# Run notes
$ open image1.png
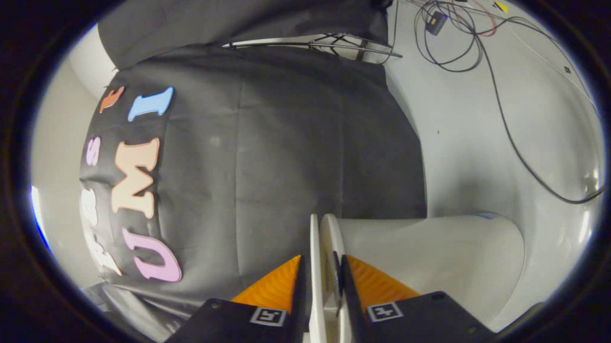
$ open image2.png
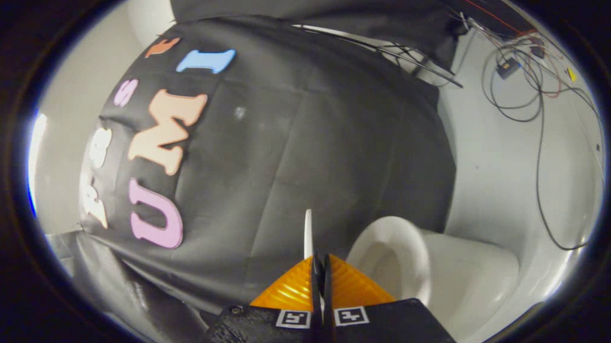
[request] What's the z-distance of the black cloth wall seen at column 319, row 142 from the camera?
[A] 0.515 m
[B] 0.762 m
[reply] A
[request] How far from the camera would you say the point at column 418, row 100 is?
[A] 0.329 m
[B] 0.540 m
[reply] B
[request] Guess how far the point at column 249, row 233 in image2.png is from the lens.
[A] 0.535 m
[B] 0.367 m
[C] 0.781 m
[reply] A
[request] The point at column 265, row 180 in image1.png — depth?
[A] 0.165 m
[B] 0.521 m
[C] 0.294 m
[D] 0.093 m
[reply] B
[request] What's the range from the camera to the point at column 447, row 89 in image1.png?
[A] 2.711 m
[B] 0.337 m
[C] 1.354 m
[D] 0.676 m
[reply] B
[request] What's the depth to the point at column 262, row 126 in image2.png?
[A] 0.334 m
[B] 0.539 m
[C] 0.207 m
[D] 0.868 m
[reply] B
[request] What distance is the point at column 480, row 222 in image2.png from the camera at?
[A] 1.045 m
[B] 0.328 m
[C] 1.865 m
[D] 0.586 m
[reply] B
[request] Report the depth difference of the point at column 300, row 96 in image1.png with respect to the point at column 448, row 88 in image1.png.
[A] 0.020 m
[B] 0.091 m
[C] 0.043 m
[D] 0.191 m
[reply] D
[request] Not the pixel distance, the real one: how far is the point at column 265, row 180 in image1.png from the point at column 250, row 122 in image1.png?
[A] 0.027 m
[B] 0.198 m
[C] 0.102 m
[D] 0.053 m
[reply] B
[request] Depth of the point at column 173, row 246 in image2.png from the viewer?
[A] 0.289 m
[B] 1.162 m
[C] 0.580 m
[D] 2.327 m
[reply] C
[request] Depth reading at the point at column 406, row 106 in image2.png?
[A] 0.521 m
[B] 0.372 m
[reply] A
